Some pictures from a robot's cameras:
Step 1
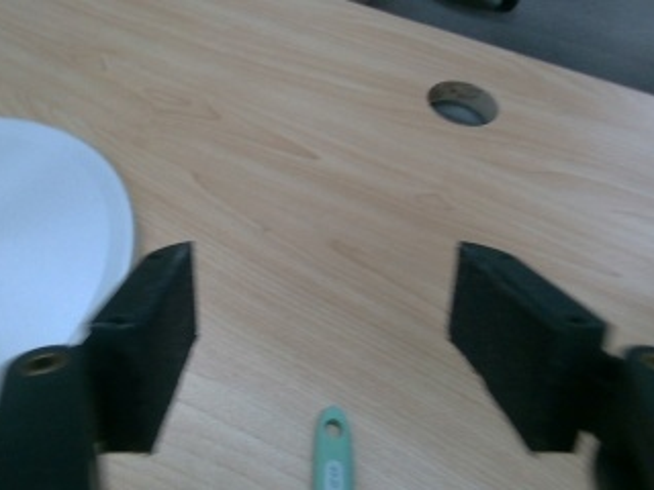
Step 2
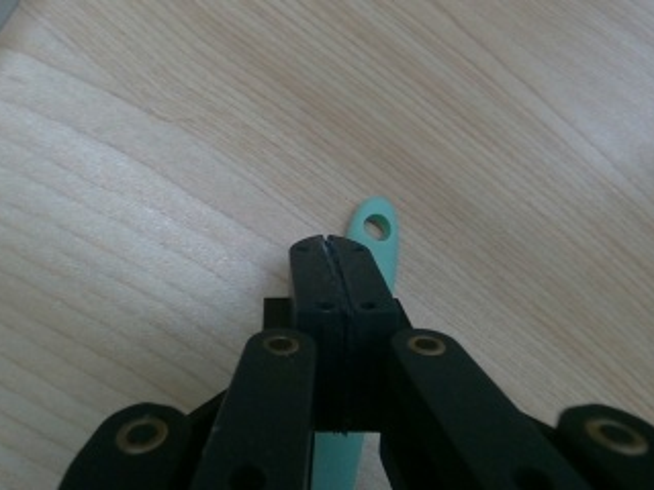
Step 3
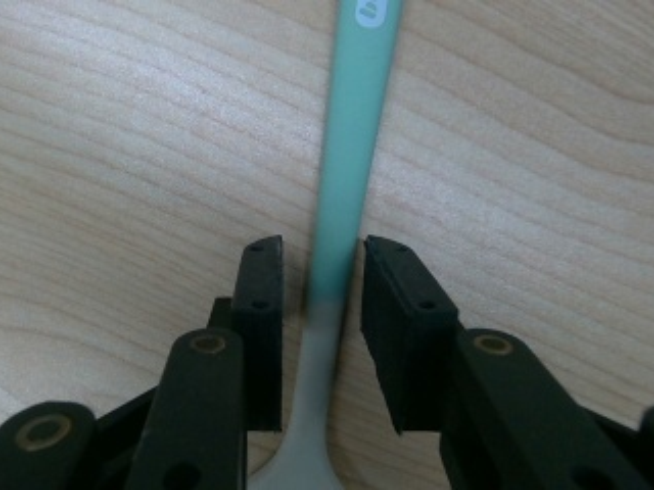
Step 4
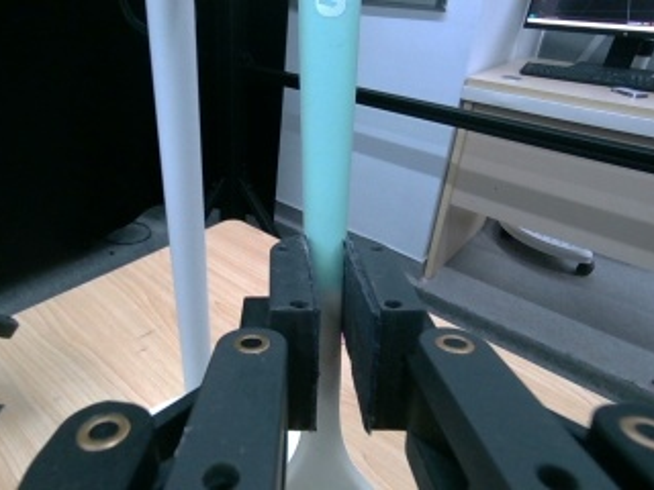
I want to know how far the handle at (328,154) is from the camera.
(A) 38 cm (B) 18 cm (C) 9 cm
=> (C)
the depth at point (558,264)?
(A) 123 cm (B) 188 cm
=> (B)
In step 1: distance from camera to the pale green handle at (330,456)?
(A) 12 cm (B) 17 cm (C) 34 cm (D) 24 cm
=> (B)
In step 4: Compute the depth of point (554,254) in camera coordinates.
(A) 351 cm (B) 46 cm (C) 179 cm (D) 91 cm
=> (C)
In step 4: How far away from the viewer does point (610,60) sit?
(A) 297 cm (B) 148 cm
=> (B)
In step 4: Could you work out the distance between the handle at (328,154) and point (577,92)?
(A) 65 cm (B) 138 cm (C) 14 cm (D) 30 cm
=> (B)
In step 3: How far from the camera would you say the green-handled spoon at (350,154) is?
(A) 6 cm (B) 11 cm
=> (B)
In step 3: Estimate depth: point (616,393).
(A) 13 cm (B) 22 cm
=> (A)
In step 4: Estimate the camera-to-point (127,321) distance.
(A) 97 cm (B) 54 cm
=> (B)
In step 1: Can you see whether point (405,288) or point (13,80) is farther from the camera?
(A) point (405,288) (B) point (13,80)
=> (B)
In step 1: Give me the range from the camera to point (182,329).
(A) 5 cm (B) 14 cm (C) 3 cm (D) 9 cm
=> (D)
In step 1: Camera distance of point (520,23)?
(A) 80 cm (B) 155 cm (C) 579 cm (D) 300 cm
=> (B)
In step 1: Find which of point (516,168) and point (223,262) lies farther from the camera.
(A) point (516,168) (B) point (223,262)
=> (A)
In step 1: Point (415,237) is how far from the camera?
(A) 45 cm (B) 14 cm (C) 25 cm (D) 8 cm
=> (C)
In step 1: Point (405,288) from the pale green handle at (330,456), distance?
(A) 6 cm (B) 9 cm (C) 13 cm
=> (B)
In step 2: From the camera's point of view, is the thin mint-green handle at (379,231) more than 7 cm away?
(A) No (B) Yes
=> (B)
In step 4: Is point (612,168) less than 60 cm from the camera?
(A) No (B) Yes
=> (A)
